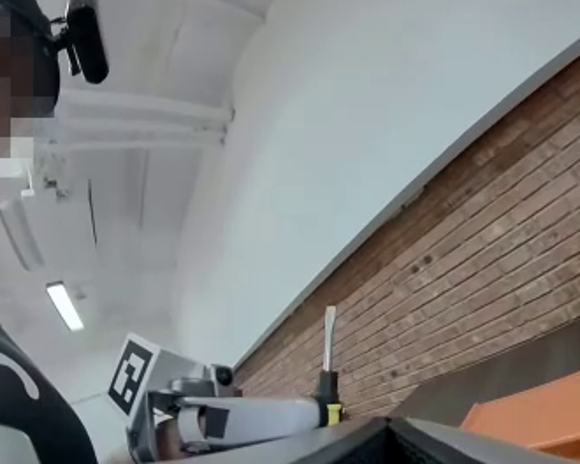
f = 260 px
[request] Please report how much more distance separates the camera from the spot at pixel column 331, row 301 than from the spot at pixel column 575, row 224.
[reply] The gap is 0.88 meters.
[request] how far past the spot at pixel column 229, row 243 is the spot at pixel column 164, row 238, depth-wise
[reply] Around 1.12 meters, I think.
[request] If I'm looking through this camera, how far away is the spot at pixel column 248, row 334?
[reply] The camera is 1.91 meters from the spot at pixel column 248, row 334.
[request] How far off is the spot at pixel column 375, row 187 from whoever took this picture?
[reply] Its depth is about 0.95 meters.
[request] How far is the spot at pixel column 522, row 255 from me, looking through this camera?
[reply] The depth is 0.60 meters.
[request] The spot at pixel column 248, row 334 to the spot at pixel column 164, row 238, how far?
[reply] Roughly 1.78 meters.
